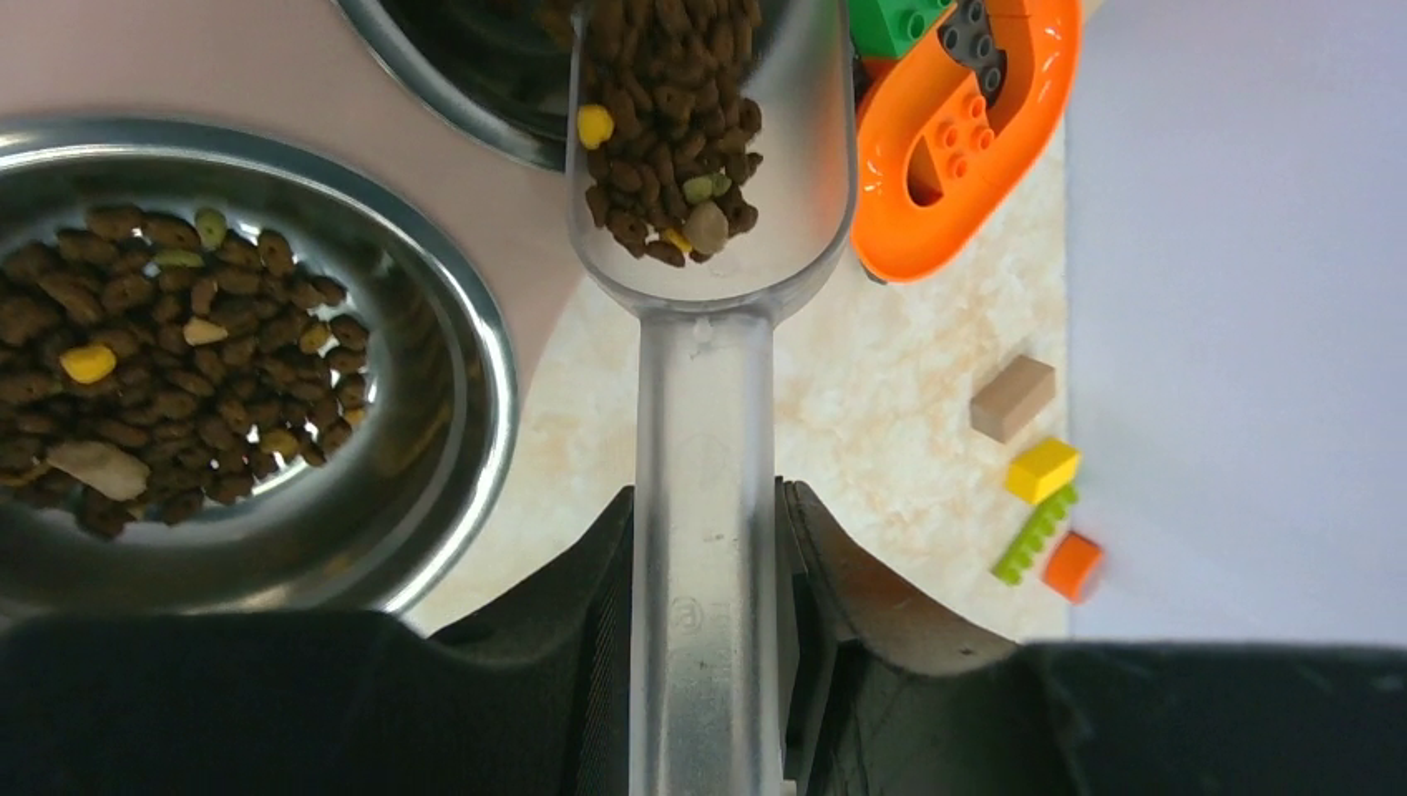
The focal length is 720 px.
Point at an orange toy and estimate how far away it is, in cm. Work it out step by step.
Location: (1077, 556)
Edge pixels: (1058, 592), (1089, 541)
Apparent span = sqrt((1089 - 1058)^2 + (592 - 541)^2) = 60 px
True span ≈ 5.4 cm
Depth = focal length * true span / apparent span = 720 * 5.4 / 60 = 64.8 cm
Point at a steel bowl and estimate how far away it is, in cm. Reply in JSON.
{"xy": [349, 531], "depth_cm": 19.6}
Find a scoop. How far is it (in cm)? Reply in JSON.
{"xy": [710, 307], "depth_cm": 12.7}
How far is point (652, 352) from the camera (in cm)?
12.8
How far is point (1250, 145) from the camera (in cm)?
31.0
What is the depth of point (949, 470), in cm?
45.6
